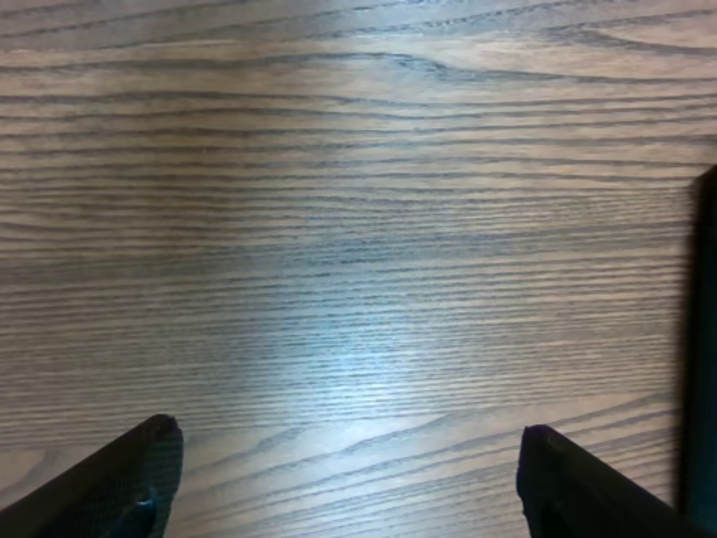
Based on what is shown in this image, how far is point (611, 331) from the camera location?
220 mm

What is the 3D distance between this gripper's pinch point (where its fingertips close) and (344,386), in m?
0.125

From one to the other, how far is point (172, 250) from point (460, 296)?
11.7 cm

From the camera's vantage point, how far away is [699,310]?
0.217 m

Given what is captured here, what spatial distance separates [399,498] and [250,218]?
16.6 cm

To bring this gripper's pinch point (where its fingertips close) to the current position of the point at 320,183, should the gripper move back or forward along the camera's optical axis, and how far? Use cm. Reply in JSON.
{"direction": "forward", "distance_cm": 8.4}

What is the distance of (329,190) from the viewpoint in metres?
0.180

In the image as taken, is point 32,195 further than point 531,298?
No

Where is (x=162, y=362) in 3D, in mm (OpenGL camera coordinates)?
(-83, -40, -204)

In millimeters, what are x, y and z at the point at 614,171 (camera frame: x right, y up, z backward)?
(99, 38, -188)

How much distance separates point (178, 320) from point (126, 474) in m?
0.126

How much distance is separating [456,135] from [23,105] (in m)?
0.148

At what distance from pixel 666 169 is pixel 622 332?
0.074 m

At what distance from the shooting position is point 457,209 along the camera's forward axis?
0.619 ft

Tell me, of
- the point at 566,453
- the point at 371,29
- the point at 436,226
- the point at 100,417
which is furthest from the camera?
the point at 100,417

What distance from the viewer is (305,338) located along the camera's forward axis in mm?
206

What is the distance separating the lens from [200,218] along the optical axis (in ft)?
0.592

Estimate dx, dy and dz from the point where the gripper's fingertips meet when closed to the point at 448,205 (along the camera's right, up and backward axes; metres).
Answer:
(0.037, 0.058, -0.092)

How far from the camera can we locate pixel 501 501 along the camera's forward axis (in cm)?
25.9

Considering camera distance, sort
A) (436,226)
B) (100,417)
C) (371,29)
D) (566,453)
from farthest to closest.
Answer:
(100,417)
(436,226)
(371,29)
(566,453)

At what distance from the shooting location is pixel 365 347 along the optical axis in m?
0.211

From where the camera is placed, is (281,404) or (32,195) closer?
(32,195)

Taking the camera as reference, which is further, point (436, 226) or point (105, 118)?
point (436, 226)

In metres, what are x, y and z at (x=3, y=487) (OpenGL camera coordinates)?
(-0.167, -0.103, -0.224)

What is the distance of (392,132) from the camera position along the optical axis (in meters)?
0.174

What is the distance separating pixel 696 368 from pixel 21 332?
0.301 metres

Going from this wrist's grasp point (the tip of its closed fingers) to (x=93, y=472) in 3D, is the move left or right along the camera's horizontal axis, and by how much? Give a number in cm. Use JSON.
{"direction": "left", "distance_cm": 3.6}
